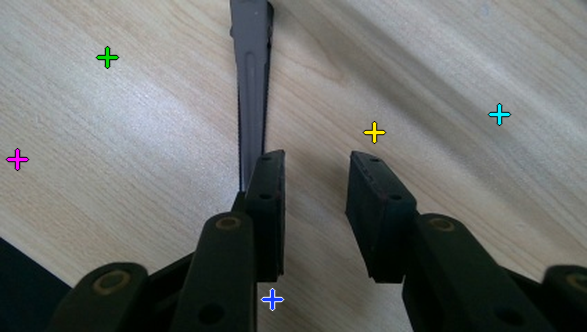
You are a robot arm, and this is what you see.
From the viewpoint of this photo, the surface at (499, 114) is 11 centimetres away.
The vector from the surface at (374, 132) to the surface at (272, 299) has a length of 8 centimetres.
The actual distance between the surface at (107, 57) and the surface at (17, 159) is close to 6 centimetres.
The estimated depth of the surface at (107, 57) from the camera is 11 centimetres.
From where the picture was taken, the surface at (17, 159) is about 12 centimetres away.
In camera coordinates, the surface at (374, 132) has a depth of 11 centimetres.
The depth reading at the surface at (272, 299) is 12 centimetres.
